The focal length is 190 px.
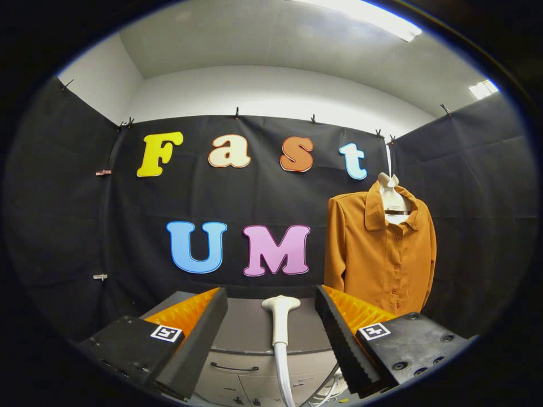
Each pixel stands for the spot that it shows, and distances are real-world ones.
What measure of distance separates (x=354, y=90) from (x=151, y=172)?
190.3 cm

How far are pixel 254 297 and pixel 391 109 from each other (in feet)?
7.404

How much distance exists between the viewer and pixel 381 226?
0.452 meters

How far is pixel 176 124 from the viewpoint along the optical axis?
981 millimetres

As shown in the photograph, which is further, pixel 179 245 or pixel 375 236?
pixel 179 245

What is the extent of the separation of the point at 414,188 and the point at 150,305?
6.433 feet

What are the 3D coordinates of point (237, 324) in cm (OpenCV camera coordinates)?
(-9.3, 37.1, 38.8)

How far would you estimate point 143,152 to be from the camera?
912mm

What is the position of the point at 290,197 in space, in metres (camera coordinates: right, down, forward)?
(0.105, -0.038, 1.026)

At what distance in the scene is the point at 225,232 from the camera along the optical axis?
933 mm

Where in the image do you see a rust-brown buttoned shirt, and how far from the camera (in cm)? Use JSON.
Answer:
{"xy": [380, 251], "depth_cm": 44.2}

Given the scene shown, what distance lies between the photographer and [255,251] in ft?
3.074

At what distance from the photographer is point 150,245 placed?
84.3 cm

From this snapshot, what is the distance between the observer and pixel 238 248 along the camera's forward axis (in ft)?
3.050

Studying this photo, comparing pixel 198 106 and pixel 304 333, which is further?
pixel 198 106

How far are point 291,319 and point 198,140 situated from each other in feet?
3.614

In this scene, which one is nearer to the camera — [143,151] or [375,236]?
[375,236]

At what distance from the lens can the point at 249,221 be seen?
966mm
